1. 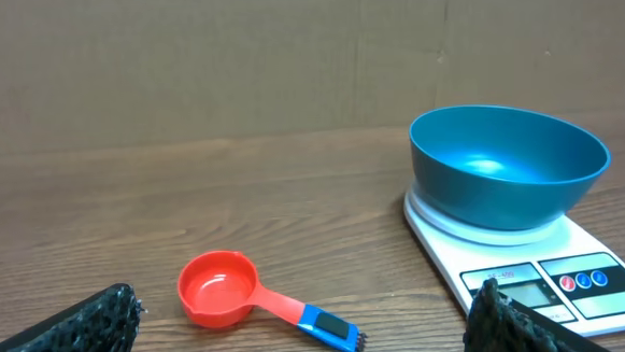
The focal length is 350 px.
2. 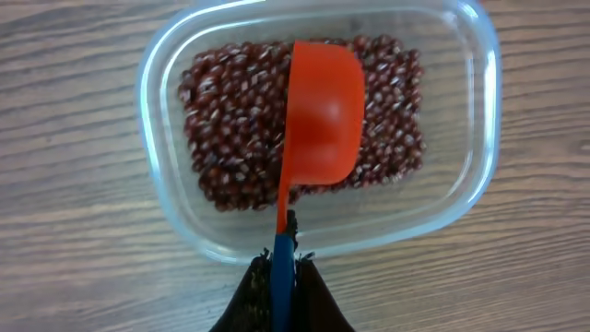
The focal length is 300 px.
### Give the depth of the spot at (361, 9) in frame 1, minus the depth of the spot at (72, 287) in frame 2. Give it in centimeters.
33.7 centimeters

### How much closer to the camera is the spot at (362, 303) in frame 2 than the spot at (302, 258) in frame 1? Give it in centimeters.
10.6 centimeters

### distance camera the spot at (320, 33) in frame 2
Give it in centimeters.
19.1 centimeters

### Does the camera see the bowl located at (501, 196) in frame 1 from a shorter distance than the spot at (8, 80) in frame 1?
yes

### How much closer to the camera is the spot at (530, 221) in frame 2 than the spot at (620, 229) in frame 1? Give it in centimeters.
12.4 centimeters

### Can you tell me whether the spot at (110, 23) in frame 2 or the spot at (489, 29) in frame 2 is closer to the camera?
the spot at (110, 23) in frame 2

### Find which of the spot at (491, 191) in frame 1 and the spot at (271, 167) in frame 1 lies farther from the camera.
the spot at (271, 167) in frame 1

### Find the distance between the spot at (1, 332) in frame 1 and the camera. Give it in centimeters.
27.9 centimeters

